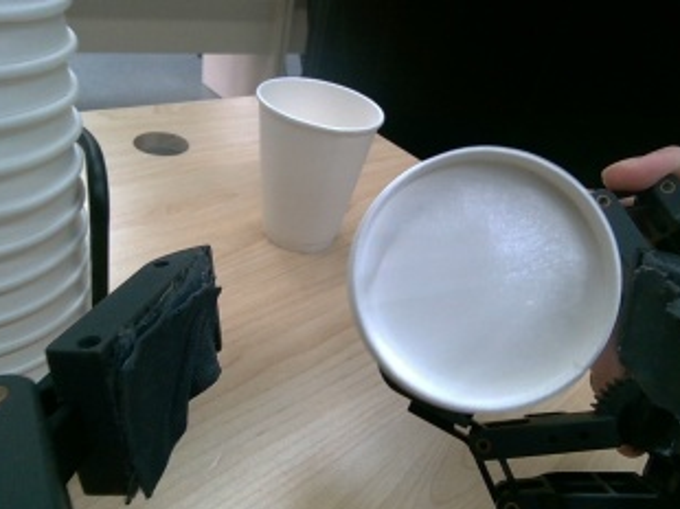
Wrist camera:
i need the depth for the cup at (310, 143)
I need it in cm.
It's 30.5 cm away.
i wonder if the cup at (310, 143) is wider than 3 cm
yep
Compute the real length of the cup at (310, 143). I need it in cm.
12.8 cm or so.
